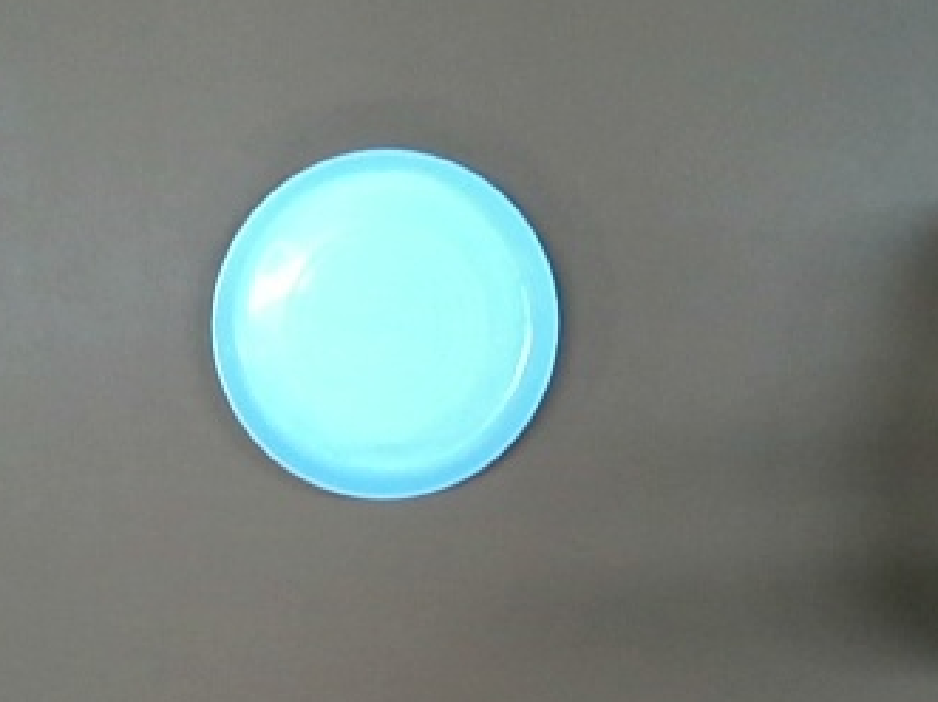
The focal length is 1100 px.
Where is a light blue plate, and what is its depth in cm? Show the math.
Position in the image: (383, 324)
Edges: (385, 151), (385, 496)
Apparent size = 496 - 151 = 345 px
Real size: about 18.4 cm
Depth = focal length * real size / apparent size = 1100 * 18.4 / 345 = 58.7 cm
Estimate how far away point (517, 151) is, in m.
0.585
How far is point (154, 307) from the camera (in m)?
0.612
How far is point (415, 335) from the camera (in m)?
0.596
